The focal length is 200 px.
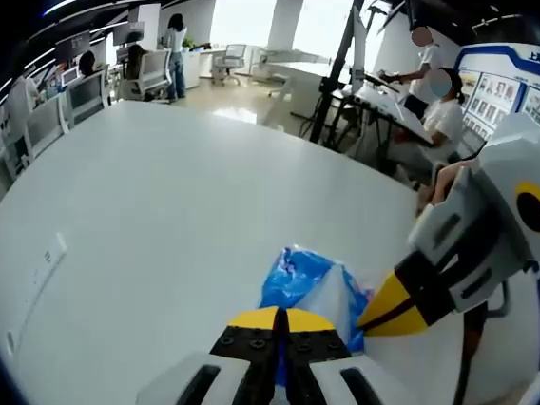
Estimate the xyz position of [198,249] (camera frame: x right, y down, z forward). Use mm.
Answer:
(-81, 52, 211)

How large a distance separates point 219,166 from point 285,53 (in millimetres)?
4111

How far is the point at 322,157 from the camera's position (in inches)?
14.84

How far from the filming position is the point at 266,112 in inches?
98.62

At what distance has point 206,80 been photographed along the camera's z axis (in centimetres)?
364.9

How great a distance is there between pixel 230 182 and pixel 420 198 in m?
0.38

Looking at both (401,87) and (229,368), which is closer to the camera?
(229,368)

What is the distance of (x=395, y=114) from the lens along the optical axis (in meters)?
0.42

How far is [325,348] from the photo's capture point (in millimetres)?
58

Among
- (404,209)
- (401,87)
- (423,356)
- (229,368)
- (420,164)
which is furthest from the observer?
(401,87)

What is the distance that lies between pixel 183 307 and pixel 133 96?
2881 mm

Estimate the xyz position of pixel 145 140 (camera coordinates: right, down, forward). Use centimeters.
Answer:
(-27.1, -13.9, 36.4)

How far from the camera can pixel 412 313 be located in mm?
87

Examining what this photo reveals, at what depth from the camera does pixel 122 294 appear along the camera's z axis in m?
0.16

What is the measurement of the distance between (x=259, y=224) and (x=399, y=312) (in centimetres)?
18.3

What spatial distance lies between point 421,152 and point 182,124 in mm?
1358

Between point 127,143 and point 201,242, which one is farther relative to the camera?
point 127,143

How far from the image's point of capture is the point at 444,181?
0.10m

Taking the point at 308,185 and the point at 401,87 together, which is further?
the point at 401,87

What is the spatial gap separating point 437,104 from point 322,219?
1476 millimetres

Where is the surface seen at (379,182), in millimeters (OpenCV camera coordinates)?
(213, -43, 351)

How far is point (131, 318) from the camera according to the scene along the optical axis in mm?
141

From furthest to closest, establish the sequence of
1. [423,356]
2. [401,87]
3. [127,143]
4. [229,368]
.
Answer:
1. [401,87]
2. [127,143]
3. [423,356]
4. [229,368]
